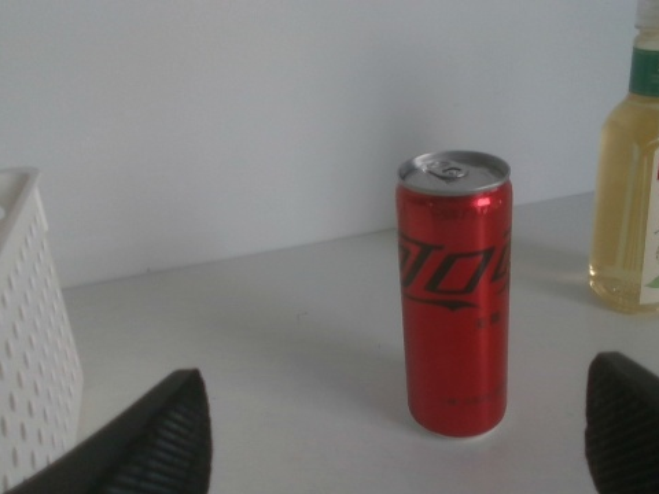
Q1. Fingertips to the cola can seen at x=453, y=297: how far?
A1. ~17.9 cm

